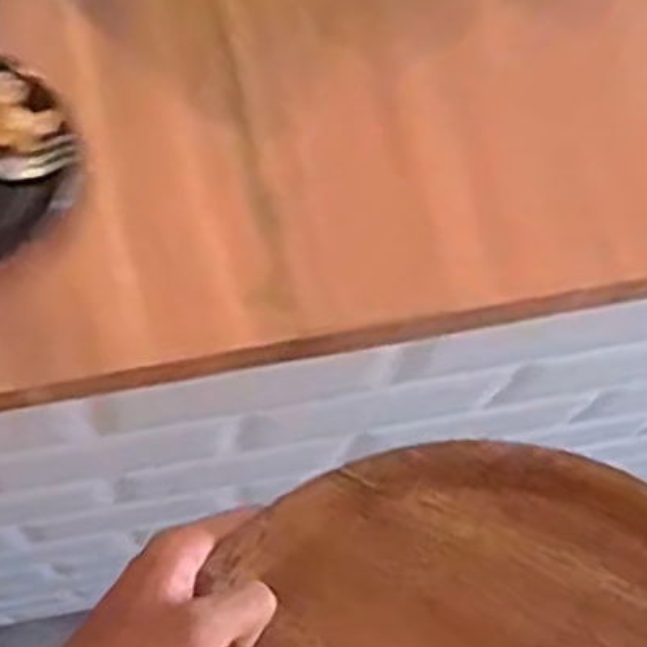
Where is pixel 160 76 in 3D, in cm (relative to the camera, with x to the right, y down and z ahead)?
(-9.9, -14.7, 61.1)

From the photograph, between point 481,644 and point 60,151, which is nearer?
point 481,644

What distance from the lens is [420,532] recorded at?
0.440 metres

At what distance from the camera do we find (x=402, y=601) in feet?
1.442

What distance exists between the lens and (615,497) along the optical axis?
1.462 ft

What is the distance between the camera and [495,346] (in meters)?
0.655

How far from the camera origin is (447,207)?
604mm

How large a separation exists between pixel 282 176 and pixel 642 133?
0.707 ft

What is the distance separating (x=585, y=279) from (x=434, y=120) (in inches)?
5.27

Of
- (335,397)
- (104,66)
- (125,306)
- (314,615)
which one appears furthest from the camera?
(335,397)

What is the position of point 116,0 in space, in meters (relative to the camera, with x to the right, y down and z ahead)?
(-0.130, -0.197, 0.631)

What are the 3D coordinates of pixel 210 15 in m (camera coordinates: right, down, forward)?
(-0.072, -0.188, 0.637)

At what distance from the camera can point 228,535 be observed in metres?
0.416

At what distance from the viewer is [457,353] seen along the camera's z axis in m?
0.644

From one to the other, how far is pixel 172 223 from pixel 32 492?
284mm

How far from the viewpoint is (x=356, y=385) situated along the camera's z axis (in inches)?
26.39

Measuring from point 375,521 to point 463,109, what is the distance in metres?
0.300

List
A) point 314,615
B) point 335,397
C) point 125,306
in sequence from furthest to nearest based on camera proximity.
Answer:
1. point 335,397
2. point 125,306
3. point 314,615

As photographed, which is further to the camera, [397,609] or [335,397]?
[335,397]

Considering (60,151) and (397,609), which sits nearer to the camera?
(397,609)

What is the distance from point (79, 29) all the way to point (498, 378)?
0.364m

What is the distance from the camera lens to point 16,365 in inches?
20.79

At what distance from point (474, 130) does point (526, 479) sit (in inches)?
10.35
